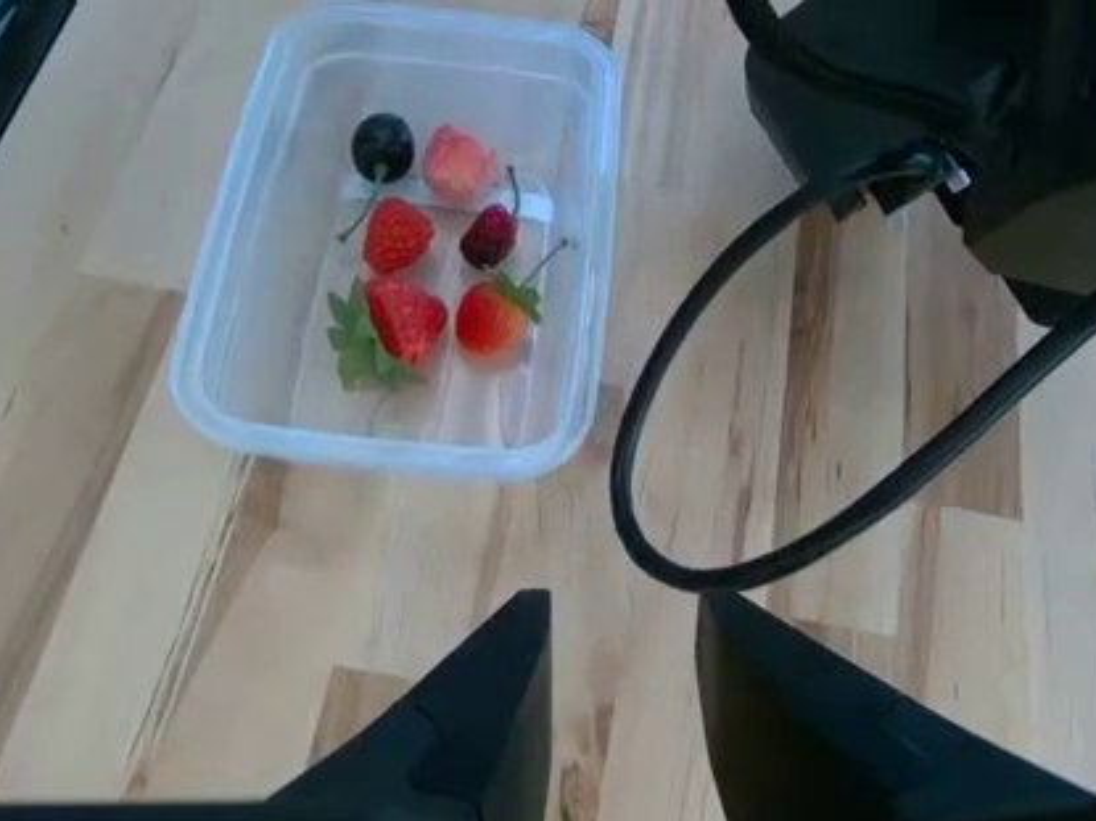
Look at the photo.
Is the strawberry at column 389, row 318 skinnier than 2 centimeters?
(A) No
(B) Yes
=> A
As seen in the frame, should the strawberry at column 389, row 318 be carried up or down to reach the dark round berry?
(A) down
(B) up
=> B
